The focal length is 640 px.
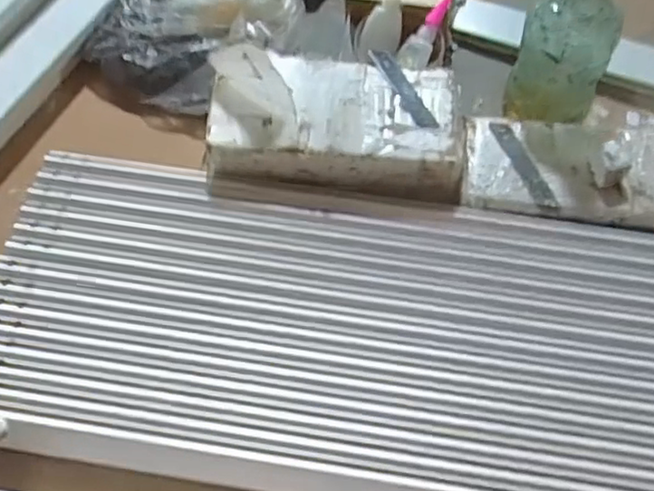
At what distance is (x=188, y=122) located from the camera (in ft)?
2.259

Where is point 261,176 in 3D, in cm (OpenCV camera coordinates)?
(-5.9, -6.2, 57.5)

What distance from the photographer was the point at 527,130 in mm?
604

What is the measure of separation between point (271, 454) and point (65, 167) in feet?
1.057

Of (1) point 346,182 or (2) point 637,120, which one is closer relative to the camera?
(1) point 346,182

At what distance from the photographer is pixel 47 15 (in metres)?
0.674

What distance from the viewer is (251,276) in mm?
582

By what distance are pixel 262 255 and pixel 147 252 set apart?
10.2 cm

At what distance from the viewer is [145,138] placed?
1.373 m

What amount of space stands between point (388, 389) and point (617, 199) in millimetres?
262

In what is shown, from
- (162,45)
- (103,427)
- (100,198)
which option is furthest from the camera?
(162,45)

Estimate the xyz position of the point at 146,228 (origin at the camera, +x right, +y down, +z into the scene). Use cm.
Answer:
(-16.2, -1.5, 58.0)

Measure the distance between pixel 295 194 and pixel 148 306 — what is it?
163 mm

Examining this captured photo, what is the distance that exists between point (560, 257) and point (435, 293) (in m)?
0.116

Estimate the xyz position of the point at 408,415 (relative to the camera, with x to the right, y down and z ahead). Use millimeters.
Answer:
(70, 145, 552)

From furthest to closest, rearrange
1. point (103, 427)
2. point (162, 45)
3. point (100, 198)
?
point (162, 45)
point (100, 198)
point (103, 427)

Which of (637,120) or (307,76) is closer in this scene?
(307,76)

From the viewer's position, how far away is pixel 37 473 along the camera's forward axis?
0.523 m

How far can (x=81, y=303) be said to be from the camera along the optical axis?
557 mm

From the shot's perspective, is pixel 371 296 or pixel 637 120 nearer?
pixel 371 296

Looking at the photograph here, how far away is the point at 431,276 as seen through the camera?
0.581 metres

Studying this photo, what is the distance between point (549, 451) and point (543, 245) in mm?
176

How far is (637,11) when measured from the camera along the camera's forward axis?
2.480 ft
